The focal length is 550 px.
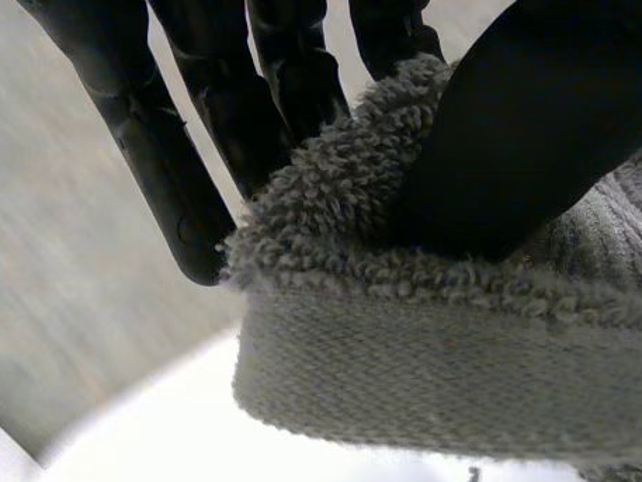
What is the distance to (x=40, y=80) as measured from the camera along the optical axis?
1.707 feet

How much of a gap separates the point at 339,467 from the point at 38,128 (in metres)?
0.41

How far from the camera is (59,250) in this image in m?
0.56

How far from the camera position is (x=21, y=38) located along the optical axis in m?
0.51

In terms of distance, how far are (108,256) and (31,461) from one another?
228mm

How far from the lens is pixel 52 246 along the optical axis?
557 mm

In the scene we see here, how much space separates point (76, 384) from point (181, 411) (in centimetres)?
14.5

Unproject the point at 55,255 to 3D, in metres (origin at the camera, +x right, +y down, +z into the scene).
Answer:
(-0.258, 0.014, 0.560)

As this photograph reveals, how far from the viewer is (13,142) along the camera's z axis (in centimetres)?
52.7

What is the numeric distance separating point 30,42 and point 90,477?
0.39 meters

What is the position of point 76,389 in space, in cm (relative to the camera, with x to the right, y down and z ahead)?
(-25.8, 15.8, 59.7)

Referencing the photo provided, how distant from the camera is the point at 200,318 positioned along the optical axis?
613 mm

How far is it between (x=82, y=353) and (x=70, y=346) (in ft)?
0.04

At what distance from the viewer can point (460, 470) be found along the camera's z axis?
0.30m

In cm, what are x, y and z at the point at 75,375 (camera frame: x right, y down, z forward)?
(-25.7, 14.2, 59.3)

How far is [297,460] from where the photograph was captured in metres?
0.38

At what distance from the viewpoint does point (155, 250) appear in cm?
58.3

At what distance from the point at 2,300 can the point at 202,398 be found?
0.721 ft
